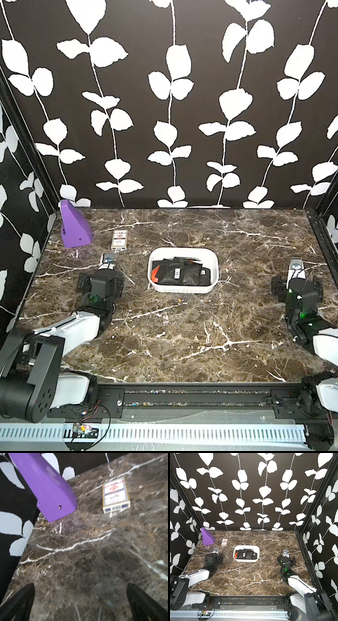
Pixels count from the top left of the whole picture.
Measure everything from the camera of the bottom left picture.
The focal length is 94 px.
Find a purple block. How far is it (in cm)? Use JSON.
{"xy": [48, 489], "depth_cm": 22.5}
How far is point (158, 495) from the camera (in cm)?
20.2
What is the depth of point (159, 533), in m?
0.165
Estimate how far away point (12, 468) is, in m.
0.363
